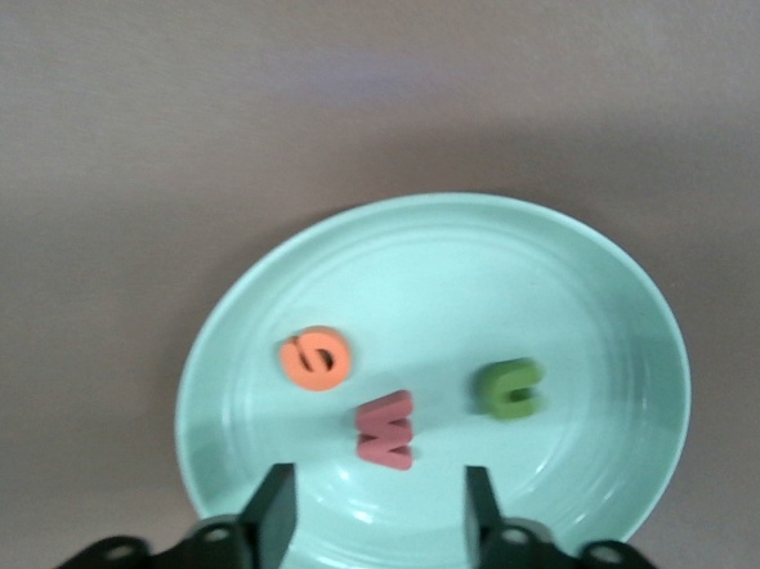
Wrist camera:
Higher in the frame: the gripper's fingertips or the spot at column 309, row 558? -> The gripper's fingertips
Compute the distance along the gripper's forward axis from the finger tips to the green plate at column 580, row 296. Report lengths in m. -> 0.036 m
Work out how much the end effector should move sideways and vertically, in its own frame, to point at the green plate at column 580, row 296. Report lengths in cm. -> Right by 7.5 cm / up by 6.1 cm
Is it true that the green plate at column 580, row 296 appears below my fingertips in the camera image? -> No
